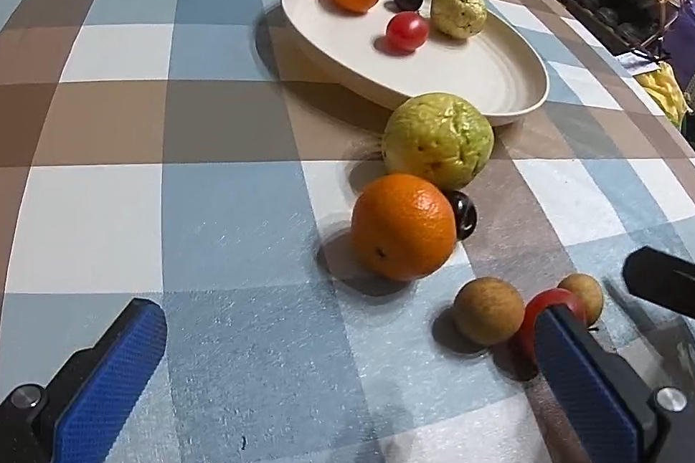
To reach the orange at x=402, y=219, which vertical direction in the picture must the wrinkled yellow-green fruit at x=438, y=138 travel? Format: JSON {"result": "down"}
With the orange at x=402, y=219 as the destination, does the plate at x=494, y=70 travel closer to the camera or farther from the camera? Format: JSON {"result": "closer"}
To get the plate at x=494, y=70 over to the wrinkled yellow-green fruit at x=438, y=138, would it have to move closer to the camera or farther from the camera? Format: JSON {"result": "closer"}
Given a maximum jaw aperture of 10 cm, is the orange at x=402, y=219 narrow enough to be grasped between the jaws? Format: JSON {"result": true}
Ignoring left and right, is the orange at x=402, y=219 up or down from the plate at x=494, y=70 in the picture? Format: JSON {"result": "down"}
